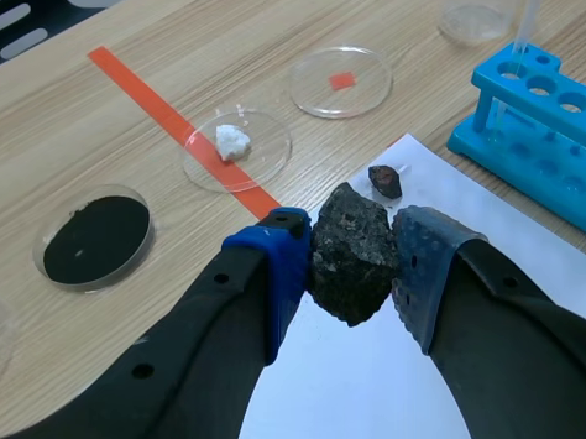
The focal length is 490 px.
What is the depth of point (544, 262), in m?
0.313
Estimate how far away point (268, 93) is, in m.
0.437
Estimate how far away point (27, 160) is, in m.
0.424
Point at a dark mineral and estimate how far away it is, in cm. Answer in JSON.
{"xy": [343, 244], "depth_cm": 11.5}
